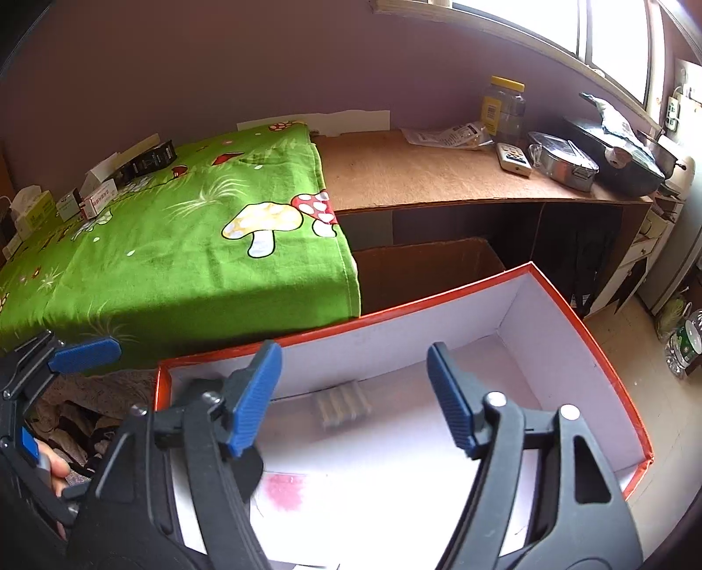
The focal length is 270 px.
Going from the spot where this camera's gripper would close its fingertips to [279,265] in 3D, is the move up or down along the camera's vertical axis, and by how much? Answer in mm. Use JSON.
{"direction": "up", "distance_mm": 42}

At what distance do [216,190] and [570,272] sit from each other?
2.446 feet

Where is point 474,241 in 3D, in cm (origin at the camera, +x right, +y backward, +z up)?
(20.0, -41.8, 5.3)

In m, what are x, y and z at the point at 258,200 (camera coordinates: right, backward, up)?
(-0.084, -0.220, 0.064)

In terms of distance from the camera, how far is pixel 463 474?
18.0 centimetres

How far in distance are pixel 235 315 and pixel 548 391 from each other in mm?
287

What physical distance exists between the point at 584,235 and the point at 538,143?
0.931ft

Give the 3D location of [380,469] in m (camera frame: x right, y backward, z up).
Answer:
(0.022, -0.192, -0.173)

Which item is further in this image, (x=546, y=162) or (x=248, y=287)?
(x=546, y=162)

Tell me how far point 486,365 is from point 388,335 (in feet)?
0.43

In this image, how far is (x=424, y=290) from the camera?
46.5 cm

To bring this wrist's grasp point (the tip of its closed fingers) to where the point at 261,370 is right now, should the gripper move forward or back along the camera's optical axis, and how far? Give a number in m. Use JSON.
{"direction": "back", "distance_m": 0.039}

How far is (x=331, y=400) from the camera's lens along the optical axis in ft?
0.79

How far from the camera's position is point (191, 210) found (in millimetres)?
222

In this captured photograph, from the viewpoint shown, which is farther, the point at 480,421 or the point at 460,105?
the point at 460,105

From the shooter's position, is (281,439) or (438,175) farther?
(438,175)

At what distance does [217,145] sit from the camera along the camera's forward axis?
372mm

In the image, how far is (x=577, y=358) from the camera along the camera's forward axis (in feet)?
0.53

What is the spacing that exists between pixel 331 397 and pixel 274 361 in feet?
0.54

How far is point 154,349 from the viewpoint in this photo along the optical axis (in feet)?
0.54

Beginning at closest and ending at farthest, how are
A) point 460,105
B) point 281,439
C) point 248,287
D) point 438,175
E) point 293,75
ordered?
point 248,287
point 281,439
point 438,175
point 293,75
point 460,105

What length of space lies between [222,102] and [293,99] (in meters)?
0.14

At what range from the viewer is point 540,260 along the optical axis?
1.826 ft

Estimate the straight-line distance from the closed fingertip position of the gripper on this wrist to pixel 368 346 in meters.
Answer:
0.09

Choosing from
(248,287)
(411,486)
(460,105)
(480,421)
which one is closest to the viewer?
(480,421)

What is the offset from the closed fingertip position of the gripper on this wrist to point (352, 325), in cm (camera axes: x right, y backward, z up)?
(-0.3, -5.7, 0.1)

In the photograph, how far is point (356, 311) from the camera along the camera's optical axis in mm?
178
